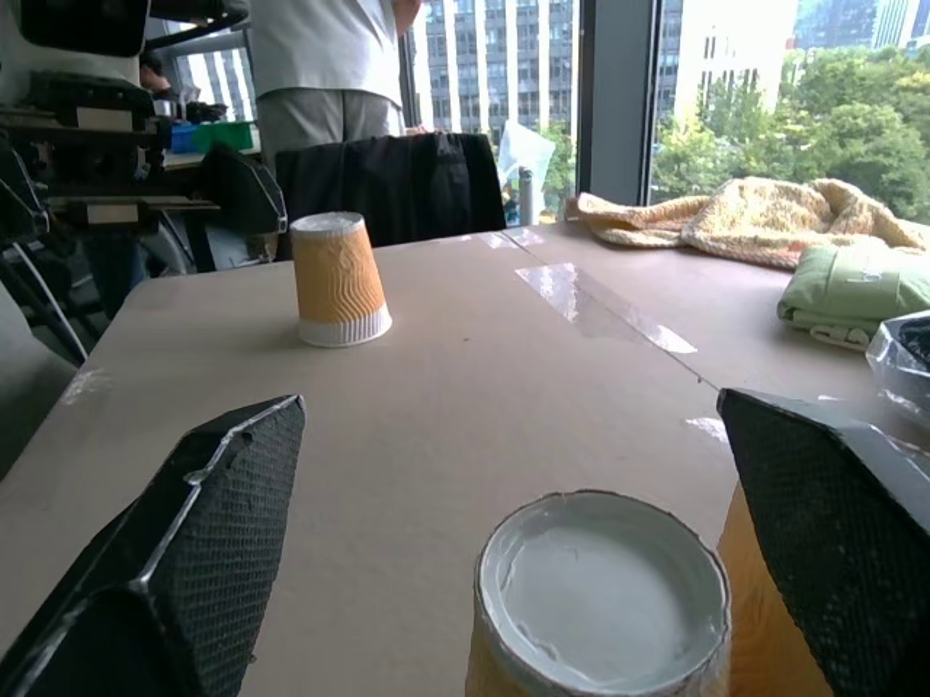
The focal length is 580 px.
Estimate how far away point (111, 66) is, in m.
0.226
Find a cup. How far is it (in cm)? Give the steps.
Pixel: (340, 294)
Endpoints: (335, 212), (347, 345)
Apparent size = sqrt((347 - 335)**2 + (345 - 212)**2) = 134 px
Physical size ~ 9.6 cm
Distance from the camera = focal length * physical size / apparent size = 580 * 9.6 / 134 = 41.6 cm
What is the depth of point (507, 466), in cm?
27.0
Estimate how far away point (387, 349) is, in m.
0.412
